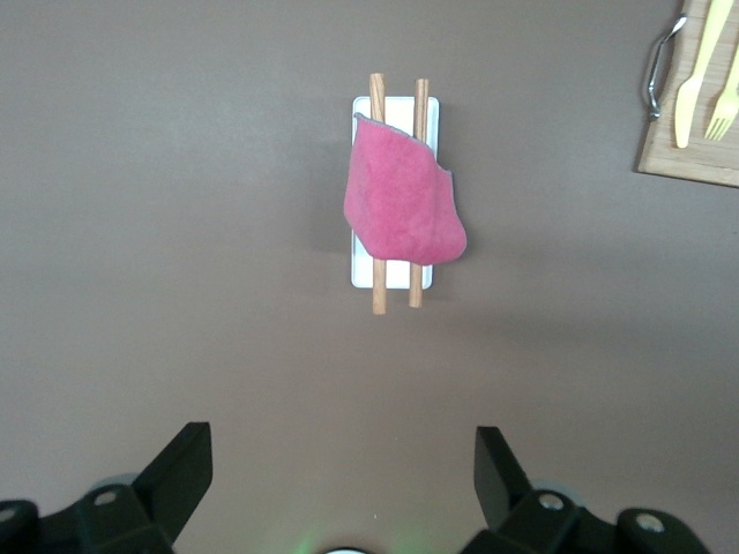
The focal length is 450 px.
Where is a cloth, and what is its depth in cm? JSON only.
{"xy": [398, 201], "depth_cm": 45.2}
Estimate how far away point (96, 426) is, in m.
0.669
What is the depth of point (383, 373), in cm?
63.4
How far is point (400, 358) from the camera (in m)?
0.628
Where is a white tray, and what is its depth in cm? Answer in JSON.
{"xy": [398, 106], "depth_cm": 54.5}
